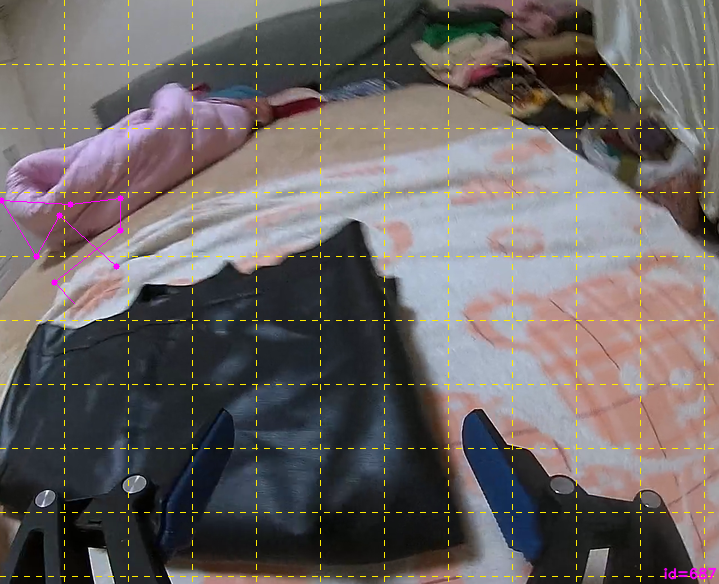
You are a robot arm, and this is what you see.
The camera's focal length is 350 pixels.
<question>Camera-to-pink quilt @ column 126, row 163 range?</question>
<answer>80.8 cm.</answer>
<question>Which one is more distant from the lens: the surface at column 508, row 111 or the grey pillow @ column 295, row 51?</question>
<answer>The grey pillow @ column 295, row 51.</answer>
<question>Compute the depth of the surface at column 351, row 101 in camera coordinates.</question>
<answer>143.9 cm.</answer>
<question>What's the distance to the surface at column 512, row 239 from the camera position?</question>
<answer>33.2 cm.</answer>
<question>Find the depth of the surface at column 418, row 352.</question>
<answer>25.1 cm.</answer>
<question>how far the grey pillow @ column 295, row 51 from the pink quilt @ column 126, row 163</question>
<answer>125.5 cm.</answer>
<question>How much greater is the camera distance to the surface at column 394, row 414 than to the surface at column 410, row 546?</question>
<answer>4.4 cm.</answer>
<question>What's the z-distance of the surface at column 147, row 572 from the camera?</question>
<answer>3.9 cm.</answer>
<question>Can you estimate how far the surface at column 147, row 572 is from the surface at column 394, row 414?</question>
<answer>13.6 cm.</answer>
